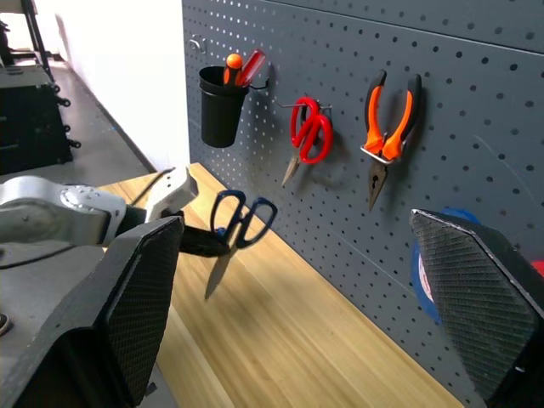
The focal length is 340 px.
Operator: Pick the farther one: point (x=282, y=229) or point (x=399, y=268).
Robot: point (x=282, y=229)
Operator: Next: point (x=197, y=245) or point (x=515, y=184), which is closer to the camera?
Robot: point (x=515, y=184)
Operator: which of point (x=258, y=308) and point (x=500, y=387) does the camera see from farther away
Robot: point (x=258, y=308)
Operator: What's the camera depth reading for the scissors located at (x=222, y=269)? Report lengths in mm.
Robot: about 492 millimeters
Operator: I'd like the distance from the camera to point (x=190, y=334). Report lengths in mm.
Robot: about 466 millimeters
